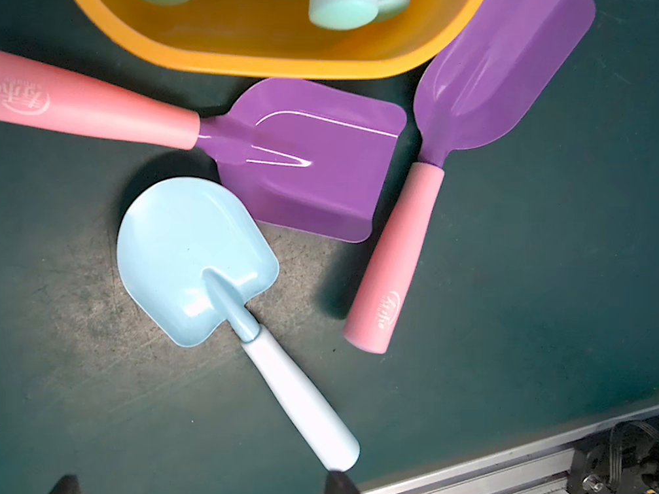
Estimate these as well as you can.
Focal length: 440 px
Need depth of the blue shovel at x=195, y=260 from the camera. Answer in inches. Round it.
9 in
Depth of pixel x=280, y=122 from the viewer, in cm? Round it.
22 cm
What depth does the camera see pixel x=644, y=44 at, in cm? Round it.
33 cm
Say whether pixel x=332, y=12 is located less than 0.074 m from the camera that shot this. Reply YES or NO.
NO
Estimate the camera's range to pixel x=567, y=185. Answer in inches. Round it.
13 in
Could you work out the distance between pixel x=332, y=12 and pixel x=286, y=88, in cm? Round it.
5 cm
